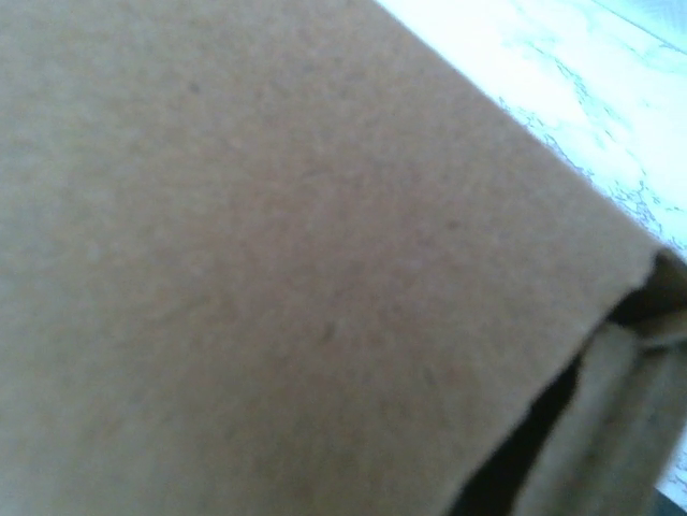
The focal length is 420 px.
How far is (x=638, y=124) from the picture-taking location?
255 millimetres

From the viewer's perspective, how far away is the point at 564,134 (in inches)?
9.63

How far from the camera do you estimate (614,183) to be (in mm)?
235

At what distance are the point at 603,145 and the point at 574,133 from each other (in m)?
0.018

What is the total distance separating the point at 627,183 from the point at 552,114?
0.190ft

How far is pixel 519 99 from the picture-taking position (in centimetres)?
25.2

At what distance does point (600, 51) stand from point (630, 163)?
0.091 metres

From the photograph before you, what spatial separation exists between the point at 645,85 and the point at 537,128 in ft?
0.306

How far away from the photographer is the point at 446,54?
260 mm

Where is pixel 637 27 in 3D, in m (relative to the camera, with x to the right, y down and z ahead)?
(0.206, -0.164, 0.293)

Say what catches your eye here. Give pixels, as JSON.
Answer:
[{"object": "paper box", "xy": [268, 247]}]

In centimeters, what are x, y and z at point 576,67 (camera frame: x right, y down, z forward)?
(15.0, -12.5, 26.9)

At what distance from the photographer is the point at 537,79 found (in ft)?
0.855

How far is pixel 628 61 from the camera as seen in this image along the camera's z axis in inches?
10.90

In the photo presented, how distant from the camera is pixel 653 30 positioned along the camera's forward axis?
297 mm
